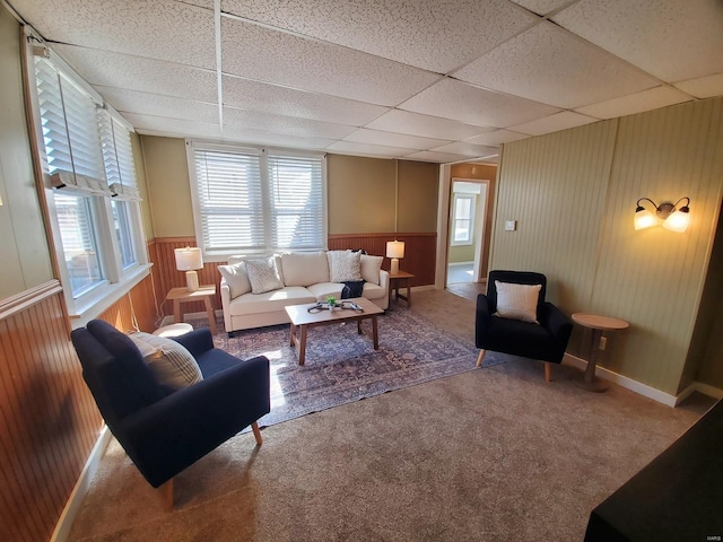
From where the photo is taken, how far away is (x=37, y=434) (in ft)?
4.09

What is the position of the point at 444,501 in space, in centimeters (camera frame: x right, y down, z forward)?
(42, 117, 148)

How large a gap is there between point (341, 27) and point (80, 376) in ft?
7.72

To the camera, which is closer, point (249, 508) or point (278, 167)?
point (249, 508)

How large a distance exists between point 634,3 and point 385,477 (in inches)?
95.4

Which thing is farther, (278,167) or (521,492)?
(278,167)

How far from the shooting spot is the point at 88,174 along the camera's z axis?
6.63ft

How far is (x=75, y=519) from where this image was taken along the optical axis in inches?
54.3

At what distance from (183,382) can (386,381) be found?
1573 millimetres

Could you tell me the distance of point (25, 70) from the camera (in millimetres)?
1386

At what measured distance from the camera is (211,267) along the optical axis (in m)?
3.96

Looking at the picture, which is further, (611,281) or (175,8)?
(611,281)

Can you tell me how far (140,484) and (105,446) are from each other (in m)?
0.47

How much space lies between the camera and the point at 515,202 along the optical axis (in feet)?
11.1

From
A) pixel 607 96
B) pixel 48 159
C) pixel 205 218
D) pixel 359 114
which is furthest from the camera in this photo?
pixel 205 218

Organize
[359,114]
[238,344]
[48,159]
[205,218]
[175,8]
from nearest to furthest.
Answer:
[175,8] → [48,159] → [359,114] → [238,344] → [205,218]

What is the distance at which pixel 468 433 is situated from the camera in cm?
193

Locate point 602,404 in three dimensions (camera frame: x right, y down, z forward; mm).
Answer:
(1875, 1041, 2266)

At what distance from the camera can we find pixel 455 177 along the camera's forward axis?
5.43m

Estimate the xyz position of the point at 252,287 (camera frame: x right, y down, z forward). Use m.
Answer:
(-1.34, 0.20, 3.59)

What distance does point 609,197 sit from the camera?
253 centimetres

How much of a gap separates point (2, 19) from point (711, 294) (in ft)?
14.7

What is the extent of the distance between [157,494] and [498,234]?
3.83 meters
